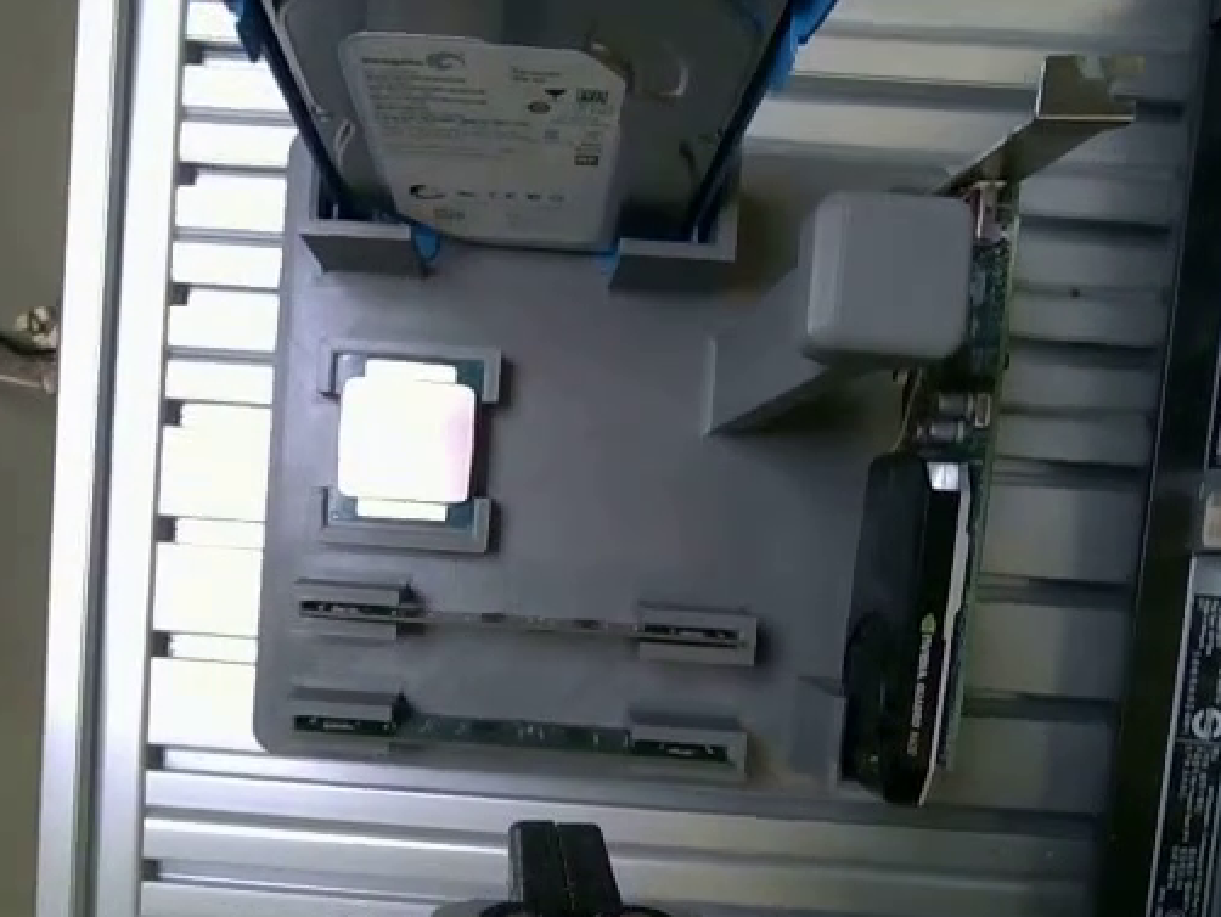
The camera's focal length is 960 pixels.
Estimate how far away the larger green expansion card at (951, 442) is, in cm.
22.9
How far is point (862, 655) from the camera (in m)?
0.275
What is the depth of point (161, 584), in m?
0.331
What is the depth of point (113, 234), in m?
0.327
